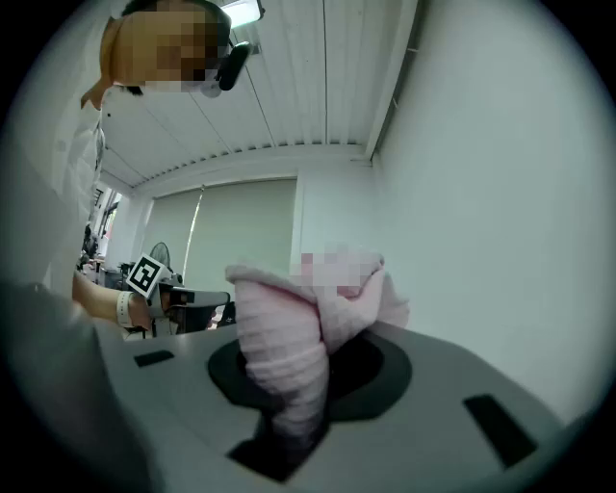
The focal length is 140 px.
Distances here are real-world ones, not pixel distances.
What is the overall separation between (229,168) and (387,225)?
217.5cm

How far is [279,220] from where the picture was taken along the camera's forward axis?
170.5cm

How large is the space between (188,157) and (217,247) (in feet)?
5.21

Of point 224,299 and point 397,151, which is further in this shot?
point 397,151

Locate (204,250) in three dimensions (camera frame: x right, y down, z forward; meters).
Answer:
(-1.438, 0.109, 1.740)

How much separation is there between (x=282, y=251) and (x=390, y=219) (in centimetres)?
118.9

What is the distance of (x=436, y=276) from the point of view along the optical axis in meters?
0.68

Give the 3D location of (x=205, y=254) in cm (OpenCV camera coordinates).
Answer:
(-141.0, 16.0, 172.5)

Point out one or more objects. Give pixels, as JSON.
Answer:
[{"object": "pink cloth", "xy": [288, 327]}]

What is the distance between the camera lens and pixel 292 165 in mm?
1742

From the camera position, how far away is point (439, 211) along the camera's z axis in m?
0.67

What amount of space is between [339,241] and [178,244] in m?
2.38

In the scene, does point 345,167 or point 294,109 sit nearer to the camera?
point 294,109

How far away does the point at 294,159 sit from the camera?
170.0cm

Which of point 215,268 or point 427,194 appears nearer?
point 427,194

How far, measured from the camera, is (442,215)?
2.125 feet

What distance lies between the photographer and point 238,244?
1.70m

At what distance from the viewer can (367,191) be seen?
5.155 ft
